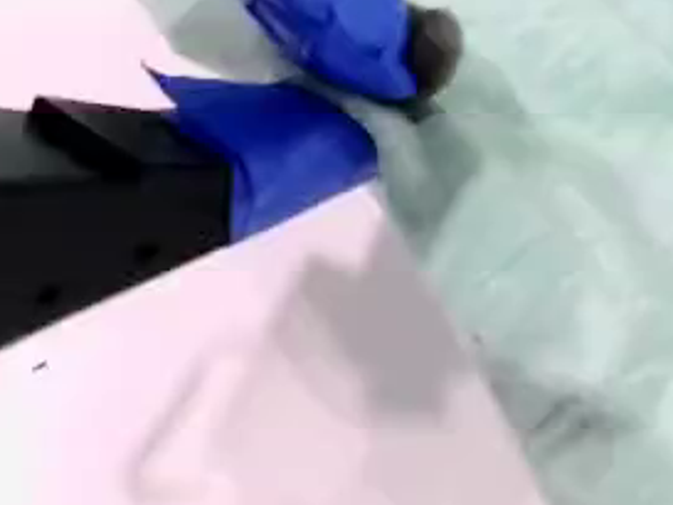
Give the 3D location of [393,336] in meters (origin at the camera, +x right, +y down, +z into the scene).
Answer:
(0.009, 0.014, 0.166)

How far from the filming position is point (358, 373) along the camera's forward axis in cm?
17.1

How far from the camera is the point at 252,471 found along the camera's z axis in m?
0.186

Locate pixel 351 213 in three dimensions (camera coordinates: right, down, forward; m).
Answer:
(0.002, -0.007, 0.172)

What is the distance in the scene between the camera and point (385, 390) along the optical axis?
16.8cm

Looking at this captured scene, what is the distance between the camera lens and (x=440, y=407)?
0.161m

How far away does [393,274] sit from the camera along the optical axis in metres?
0.166

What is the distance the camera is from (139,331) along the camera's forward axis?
8.07 inches

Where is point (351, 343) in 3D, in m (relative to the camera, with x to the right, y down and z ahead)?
(0.003, 0.016, 0.172)

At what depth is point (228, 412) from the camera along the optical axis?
0.190 meters

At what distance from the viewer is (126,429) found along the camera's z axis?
0.677 ft

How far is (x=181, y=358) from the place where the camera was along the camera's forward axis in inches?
7.78
